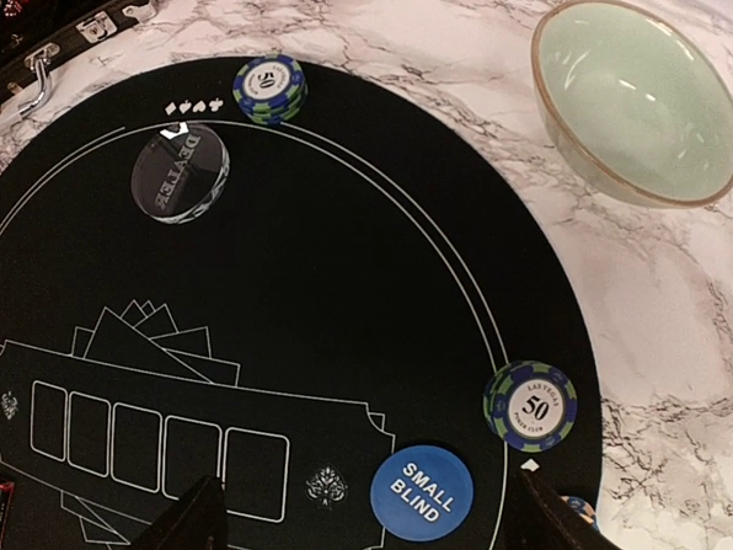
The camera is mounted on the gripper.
For alignment with the blue button @ (423, 485), is a rightward move of the end effector required? True or false? -> True.
Tell me how far into the scene the blue button @ (423, 485) sits, measured from the camera. Tell me briefly. -> Approximately 7.2 inches.
